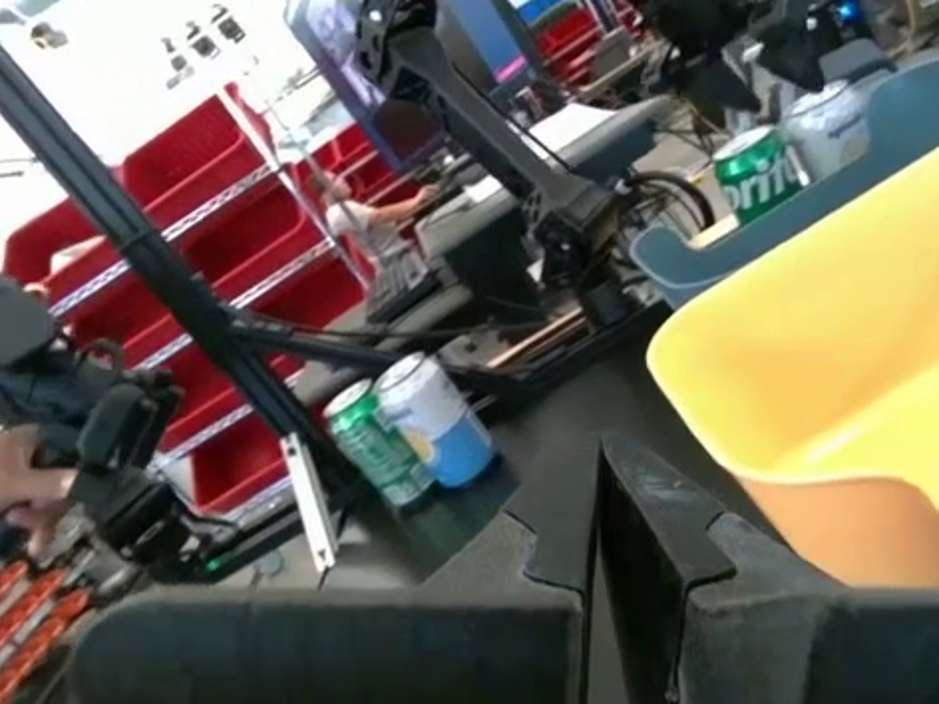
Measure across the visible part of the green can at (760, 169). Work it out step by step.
True size ≈ 6.3 cm
Edges: (722, 189), (789, 156)
Size in pixels = √((789 - 722)² + (189 - 156)²) = 75 px
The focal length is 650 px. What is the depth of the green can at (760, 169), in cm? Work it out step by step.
Distance = focal length × true size / size in pixels = 650 × 6.3 / 75 = 54.6 cm
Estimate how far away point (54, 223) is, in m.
2.29
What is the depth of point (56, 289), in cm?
214.2
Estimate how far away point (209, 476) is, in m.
2.56
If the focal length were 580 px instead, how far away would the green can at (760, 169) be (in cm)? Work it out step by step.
Distance = focal length × true size / size in pixels = 580 × 6.3 / 75 = 48.7 cm
